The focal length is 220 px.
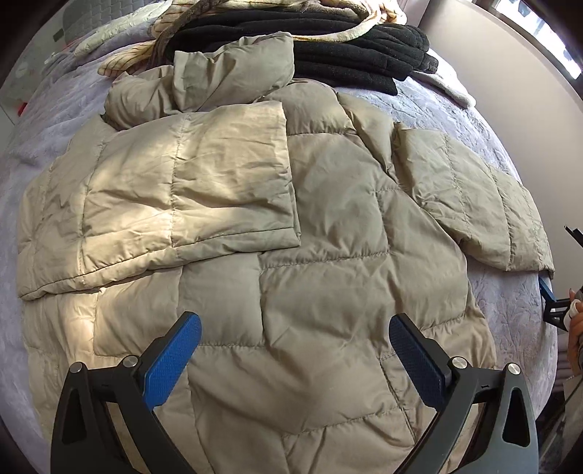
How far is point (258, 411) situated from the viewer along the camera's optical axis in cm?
11.1

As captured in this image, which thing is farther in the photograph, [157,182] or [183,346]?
[157,182]

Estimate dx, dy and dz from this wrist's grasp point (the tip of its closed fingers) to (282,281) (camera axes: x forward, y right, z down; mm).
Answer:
(20, -8, -12)

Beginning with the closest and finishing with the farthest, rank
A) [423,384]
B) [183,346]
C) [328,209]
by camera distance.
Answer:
[423,384] < [183,346] < [328,209]

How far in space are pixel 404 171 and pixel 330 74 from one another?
188mm

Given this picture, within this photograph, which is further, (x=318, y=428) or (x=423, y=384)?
(x=318, y=428)

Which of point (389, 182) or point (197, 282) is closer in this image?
point (197, 282)

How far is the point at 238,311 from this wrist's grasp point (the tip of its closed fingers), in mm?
38

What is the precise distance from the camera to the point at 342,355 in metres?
0.135

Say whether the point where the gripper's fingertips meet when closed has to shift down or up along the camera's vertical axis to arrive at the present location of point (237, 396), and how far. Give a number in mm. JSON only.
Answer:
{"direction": "down", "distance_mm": 58}

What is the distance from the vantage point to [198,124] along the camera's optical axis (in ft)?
0.548

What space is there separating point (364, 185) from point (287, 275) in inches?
3.96

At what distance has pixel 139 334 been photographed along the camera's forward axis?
0.396 feet

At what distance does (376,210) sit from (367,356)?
0.114 metres

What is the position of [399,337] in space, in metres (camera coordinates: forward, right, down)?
(0.093, 0.050, 0.043)

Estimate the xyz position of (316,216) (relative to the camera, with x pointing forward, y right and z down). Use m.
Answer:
(0.170, 0.017, -0.024)

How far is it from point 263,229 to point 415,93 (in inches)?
14.08

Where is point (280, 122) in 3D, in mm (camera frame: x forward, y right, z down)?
(164, -11, -103)

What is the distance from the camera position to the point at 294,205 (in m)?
0.173

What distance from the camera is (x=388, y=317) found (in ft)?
0.483

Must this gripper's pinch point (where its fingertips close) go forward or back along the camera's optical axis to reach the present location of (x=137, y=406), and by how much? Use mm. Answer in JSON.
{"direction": "back", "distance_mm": 89}

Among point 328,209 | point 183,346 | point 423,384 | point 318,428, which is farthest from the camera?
point 328,209

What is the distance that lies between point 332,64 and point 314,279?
0.300 m

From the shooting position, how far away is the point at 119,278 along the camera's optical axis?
0.441ft

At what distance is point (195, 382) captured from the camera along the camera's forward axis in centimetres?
11.6

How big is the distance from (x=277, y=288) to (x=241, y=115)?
0.143 m

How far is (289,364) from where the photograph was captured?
128mm
